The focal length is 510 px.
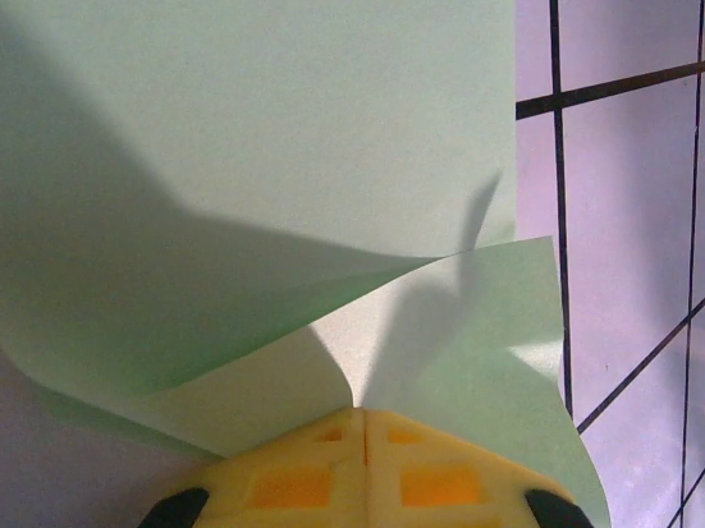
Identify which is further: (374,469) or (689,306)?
(689,306)

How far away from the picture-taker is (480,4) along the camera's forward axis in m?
0.10

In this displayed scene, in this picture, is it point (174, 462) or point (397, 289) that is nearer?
point (174, 462)

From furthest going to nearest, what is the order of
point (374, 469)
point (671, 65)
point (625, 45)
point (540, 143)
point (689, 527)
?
point (689, 527) → point (671, 65) → point (625, 45) → point (540, 143) → point (374, 469)

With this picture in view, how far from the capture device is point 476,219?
0.359 ft

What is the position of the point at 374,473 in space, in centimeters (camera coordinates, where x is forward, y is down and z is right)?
(6.9, 2.8, 0.3)

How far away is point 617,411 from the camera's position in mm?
177

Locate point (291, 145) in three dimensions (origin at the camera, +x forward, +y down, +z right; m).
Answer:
(0.078, -0.018, -0.010)

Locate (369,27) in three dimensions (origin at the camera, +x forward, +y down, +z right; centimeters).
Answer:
(8.4, -4.0, 0.3)

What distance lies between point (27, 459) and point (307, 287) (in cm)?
4.4

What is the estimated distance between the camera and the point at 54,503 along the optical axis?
0.210 feet

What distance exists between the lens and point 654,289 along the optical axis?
0.602 ft

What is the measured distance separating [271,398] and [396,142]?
50mm

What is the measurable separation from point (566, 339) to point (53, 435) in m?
0.13

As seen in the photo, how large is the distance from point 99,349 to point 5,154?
0.03 m

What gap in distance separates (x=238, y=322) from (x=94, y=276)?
0.02 metres

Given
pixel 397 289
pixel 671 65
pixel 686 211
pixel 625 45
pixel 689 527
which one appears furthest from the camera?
pixel 689 527

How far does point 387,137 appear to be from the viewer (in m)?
0.09

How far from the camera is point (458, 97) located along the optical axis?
0.10m

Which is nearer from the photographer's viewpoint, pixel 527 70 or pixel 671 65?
pixel 527 70

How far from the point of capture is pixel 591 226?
0.14 m

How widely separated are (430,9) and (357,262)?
0.05m

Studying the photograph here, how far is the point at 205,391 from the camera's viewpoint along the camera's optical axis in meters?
0.07
